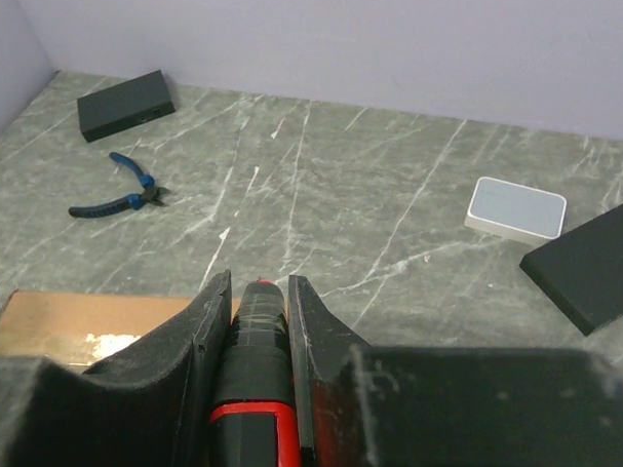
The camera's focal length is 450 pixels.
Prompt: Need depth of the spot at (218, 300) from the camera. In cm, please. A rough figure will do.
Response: 12 cm

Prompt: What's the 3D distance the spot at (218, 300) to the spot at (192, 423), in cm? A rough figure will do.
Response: 4 cm

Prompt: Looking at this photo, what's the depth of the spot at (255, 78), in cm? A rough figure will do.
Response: 74 cm

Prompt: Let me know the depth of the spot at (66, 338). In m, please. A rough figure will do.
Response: 0.33 m

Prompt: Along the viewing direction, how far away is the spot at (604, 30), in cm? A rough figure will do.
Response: 53 cm

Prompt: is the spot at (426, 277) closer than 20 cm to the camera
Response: no

